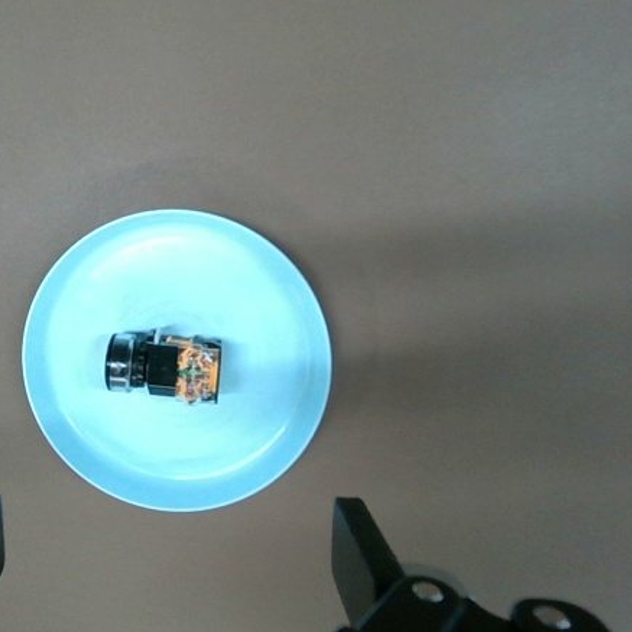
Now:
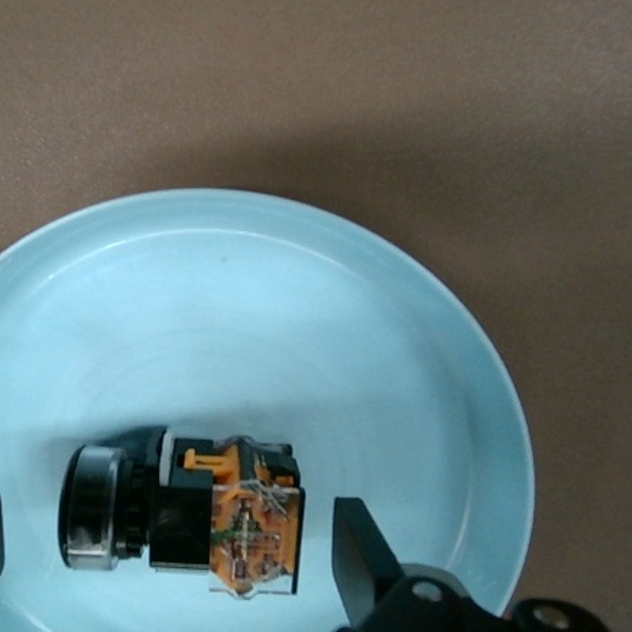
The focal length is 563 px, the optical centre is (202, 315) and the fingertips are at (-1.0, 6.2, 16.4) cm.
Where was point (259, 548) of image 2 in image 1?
[199, 380]
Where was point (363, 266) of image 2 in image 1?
[255, 250]
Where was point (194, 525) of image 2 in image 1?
[169, 364]
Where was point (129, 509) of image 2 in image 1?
[138, 357]
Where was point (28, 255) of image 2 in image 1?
[95, 240]
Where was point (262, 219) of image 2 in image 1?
[207, 225]
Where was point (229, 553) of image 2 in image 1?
[185, 381]
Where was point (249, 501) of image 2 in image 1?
[196, 355]
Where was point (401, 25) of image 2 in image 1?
[273, 141]
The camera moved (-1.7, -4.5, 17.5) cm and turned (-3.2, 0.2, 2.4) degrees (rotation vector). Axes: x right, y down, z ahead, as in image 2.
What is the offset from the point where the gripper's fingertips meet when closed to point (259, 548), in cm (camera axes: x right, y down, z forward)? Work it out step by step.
Same point in image 1: (199, 380)
Lens distortion: small
Without the rotation = (199, 380) rotated by (3.2, -0.2, -2.4) degrees = (199, 348)
Disparity in y = 348 - 548 = -200 px
Pixels from centre = 348 - 315 = 33 px
Depth = (focal length * move down - pixels from centre * move ahead) / disparity = (563 * (-4.5) - 33 * 17.5) / (-200) = (-2533.5 - 577.5) / (-200) = -3111 / (-200) = 15.6 cm
Right of the camera = (x - centre x) * depth / focal length = (259 - 202) * 15.6 / 563 = 1.6 cm
Down from the camera = (y - centre y) * depth / focal length = (548 - 315) * 15.6 / 563 = 6.5 cm
Offset = (right, down, depth) - fingertips = (1.6, 6.5, 15.6) - (-1.0, 6.2, 16.4) = (2.6, 0.3, -0.8) cm
Would the fingertips close on that exact spot? maybe
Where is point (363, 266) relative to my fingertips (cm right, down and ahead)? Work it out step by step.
Same point in image 1: (255, 250)
Lens distortion: small
Without the rotation = (255, 250) rotated by (3.2, -0.2, -2.4) degrees = (250, 216)
Disparity in x = 250 - 363 = -113 px
Pixels from centre = 250 - 202 = 48 px
Depth = (focal length * move right - pixels from centre * move ahead) / disparity = (563 * (-1.7) - 48 * 17.5) / (-113) = (-957.1 - 840) / (-113) = -1797.1 / (-113) = 15.9 cm
Right of the camera = (x - centre x) * depth / focal length = (363 - 202) * 15.9 / 563 = 4.5 cm
Down from the camera = (y - centre y) * depth / focal length = (266 - 315) * 15.9 / 563 = -1.4 cm
Offset = (right, down, depth) - fingertips = (4.5, -1.4, 15.9) - (-1.0, 6.2, 16.4) = (5.5, -7.6, -0.5) cm
Would the fingertips close on that exact spot? no
